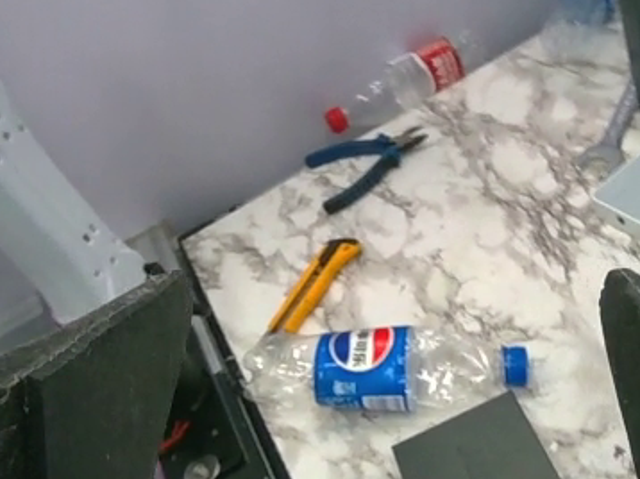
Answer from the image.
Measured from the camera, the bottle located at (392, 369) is 0.55 meters away.
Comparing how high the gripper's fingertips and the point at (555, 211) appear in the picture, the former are lower.
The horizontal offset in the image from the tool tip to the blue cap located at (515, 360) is 0.08 meters to the right.
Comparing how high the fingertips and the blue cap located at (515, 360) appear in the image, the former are higher.
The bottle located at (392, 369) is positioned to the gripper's left.
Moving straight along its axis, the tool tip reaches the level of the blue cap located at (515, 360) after 0.17 meters.
